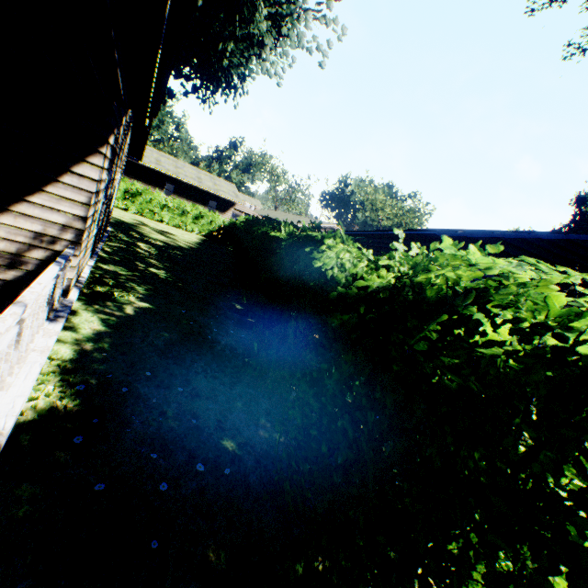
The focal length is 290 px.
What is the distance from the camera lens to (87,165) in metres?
4.99

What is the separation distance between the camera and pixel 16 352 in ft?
10.3

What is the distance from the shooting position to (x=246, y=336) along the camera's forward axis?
7.50m

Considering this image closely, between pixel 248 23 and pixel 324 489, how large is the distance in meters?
14.9

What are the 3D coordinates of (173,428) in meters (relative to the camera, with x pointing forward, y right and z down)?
(3.67, -1.51, 1.68)

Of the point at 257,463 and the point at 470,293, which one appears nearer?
the point at 470,293

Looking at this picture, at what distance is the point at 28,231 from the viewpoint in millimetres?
4930

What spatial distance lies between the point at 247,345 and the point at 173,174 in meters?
31.1

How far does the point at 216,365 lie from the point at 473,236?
8.27m

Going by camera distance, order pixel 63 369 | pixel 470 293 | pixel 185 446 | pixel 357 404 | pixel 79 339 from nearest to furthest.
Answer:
pixel 470 293 → pixel 357 404 → pixel 185 446 → pixel 63 369 → pixel 79 339

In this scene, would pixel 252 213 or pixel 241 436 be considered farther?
pixel 252 213

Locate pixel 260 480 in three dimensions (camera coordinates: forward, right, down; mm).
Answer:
(3416, -390, 2162)

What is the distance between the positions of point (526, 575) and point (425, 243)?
35.5ft

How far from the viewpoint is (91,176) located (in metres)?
5.06

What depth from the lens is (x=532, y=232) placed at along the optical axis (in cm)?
889

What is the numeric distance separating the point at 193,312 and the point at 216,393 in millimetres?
3506

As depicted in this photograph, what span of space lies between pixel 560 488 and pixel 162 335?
594 centimetres

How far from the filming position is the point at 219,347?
6.31 meters

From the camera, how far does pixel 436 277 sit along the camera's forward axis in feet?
6.61

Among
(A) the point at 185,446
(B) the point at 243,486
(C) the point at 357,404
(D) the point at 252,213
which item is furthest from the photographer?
(D) the point at 252,213

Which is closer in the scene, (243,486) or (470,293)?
(470,293)

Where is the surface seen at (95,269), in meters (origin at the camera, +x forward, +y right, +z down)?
(8.10, -5.48, -0.67)

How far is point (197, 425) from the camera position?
3877 millimetres
